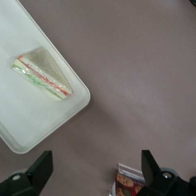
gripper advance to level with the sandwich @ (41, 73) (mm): 193
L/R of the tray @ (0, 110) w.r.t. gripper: left
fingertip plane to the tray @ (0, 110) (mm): 271
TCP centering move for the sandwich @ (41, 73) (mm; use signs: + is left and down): 135, -82
